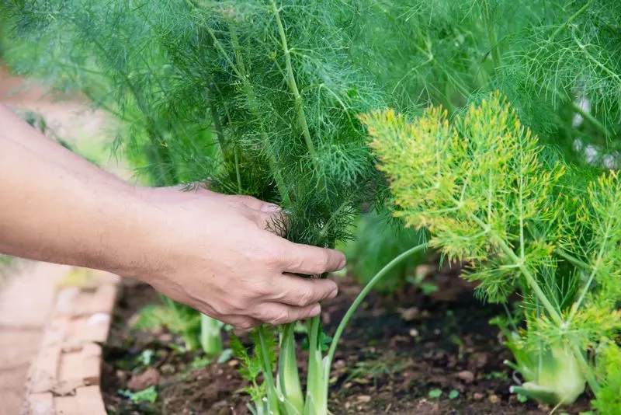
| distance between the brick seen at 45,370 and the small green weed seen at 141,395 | 89 mm |
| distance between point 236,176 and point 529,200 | 233 mm |
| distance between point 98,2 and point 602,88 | 387 mm |
